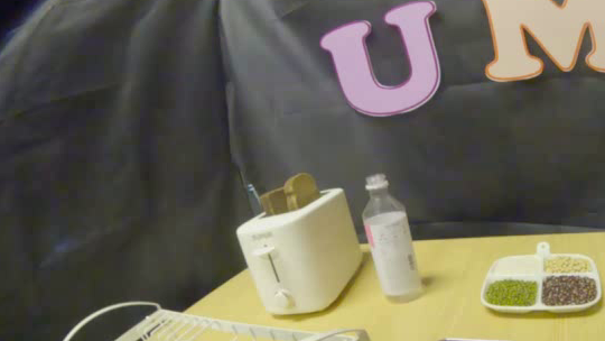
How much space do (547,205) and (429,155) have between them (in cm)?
27.5

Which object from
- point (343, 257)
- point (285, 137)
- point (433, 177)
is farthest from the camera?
point (285, 137)

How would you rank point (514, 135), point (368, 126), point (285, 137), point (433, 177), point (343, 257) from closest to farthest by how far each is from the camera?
point (343, 257), point (514, 135), point (433, 177), point (368, 126), point (285, 137)

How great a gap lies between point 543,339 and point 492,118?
20.37 inches

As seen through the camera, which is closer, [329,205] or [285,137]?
[329,205]

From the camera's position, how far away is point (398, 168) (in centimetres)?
80.6

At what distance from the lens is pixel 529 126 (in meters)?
0.603

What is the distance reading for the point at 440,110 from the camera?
0.723 m

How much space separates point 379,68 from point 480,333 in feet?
2.228

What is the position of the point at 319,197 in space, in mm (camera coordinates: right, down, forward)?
(31, 54, 631)

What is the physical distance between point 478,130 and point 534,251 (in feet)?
1.052

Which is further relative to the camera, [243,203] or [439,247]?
[243,203]

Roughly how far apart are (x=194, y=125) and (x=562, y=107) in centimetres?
90.9

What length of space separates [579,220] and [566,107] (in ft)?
0.858

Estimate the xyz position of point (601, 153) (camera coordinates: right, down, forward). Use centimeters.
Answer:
(51.7, -7.4, 51.0)

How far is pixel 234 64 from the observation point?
3.515ft

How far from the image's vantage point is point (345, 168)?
897 mm

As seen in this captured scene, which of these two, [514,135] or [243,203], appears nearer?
[514,135]

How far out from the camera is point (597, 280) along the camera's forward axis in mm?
301

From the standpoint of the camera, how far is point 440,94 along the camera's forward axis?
0.718 meters

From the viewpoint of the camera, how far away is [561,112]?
1.827 feet

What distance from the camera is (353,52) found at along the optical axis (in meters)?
0.849

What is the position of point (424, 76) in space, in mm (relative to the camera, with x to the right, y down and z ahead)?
(232, -236, 740)
